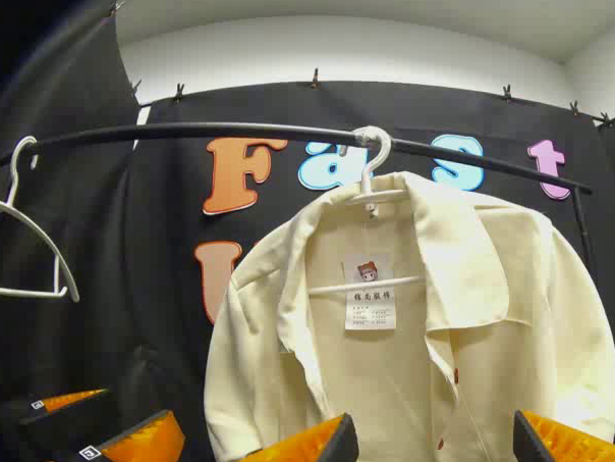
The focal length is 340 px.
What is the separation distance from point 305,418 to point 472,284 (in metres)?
0.256

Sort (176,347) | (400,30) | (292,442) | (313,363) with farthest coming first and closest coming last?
1. (400,30)
2. (176,347)
3. (313,363)
4. (292,442)

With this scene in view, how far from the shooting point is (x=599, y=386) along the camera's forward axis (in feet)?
0.542

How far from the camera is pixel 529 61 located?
1.639m

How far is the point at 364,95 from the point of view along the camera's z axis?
3.838 ft

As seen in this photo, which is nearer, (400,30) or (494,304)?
(494,304)

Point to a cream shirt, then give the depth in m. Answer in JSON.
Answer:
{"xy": [410, 374], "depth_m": 0.306}

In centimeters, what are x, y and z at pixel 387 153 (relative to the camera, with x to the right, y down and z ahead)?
(8.8, -10.4, 36.5)

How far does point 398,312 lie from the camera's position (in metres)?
0.325

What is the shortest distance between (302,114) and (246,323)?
99.0 centimetres

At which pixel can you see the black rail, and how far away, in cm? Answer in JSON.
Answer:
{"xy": [182, 132], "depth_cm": 36.0}

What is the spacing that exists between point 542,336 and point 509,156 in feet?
3.497

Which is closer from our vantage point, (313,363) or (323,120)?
(313,363)

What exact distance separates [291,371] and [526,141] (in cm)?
126.0

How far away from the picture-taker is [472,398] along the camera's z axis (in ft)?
0.815

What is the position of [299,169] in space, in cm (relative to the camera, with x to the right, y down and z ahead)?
(-3.5, -23.1, 109.2)

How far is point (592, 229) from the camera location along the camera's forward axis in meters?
0.888

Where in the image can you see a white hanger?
(374, 163)

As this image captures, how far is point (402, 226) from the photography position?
1.138ft

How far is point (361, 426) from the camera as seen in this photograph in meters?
0.313
